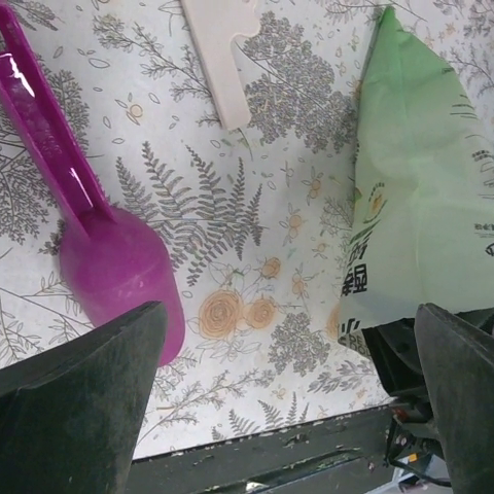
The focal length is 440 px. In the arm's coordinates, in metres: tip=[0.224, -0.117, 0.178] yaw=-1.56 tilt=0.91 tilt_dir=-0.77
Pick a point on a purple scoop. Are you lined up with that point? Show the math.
Purple scoop: at (114, 261)
Spot straight below the gripper: (129, 235)
Error right in the picture ≈ -0.011 m
Error up in the picture ≈ -0.012 m
Picture right, in the arm's axes = (cos(yaw), sin(yaw)) = (cos(-1.56), sin(-1.56)) = (0.011, -1.000)
Picture up, in the arm's axes = (-sin(yaw), cos(yaw)) = (1.000, 0.011)
Move = error right × picture right + error up × picture up = -0.011 × (0.011, -1.000) + (-0.012) × (1.000, 0.011) = (-0.012, 0.011) m
Target = tip + move = (0.224, -0.117) + (-0.012, 0.011) = (0.212, -0.106) m
Distance to move = √((-0.012)² + 0.011²) = 0.016 m
Lined up (within 0.02 m)? 0.016 < 0.02, so yes
